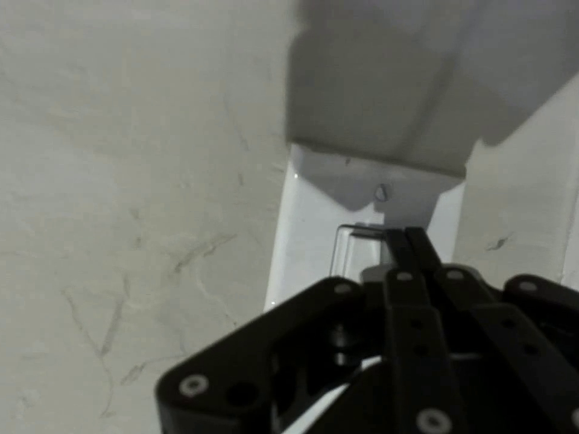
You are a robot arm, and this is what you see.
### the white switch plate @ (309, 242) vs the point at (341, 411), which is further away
the white switch plate @ (309, 242)

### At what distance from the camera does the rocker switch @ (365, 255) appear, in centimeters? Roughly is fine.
18 cm

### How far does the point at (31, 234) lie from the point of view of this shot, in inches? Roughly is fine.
6 in

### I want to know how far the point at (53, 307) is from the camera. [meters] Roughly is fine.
0.16 m

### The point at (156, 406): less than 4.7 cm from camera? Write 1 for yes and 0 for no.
0

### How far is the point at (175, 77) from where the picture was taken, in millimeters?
163 mm

